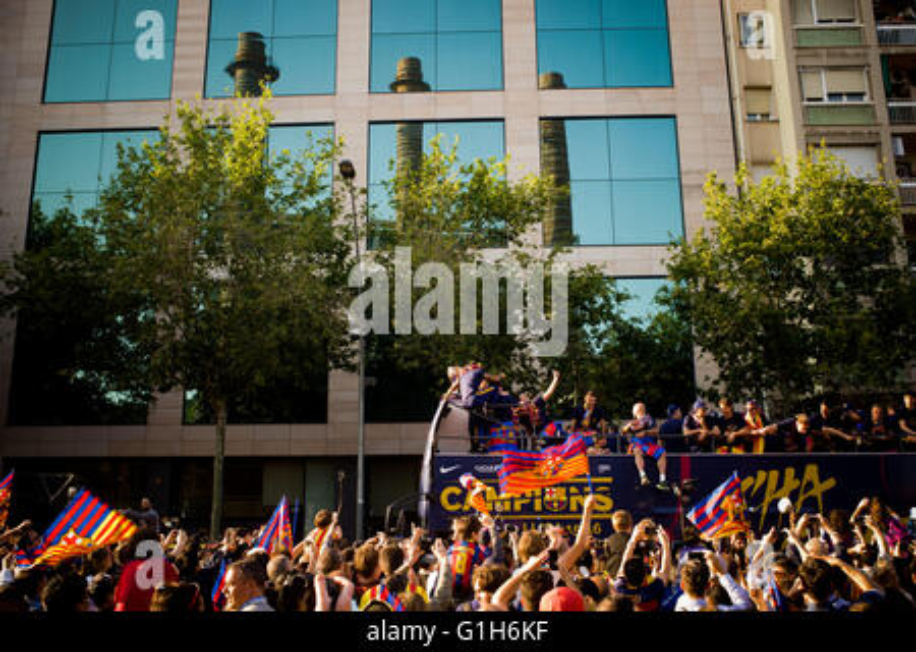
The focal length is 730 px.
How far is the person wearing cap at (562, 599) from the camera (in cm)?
429.7
